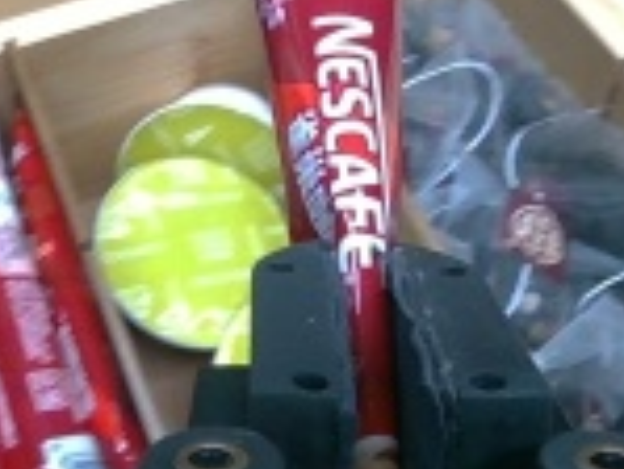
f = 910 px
In this image, the depth of point (492, 274) is roughly 201mm.
The segment joining point (425, 362) and point (412, 106) has a length of 154mm.
Measured from the camera, the closer of point (412, 106) and point (31, 349) is point (31, 349).
Comparing point (144, 177) and point (538, 441), the smaller distance from the camera belongs to point (538, 441).
Judging by eye, point (575, 215) is 221mm from the camera.
Measured from the camera, point (425, 362) is 84mm away.
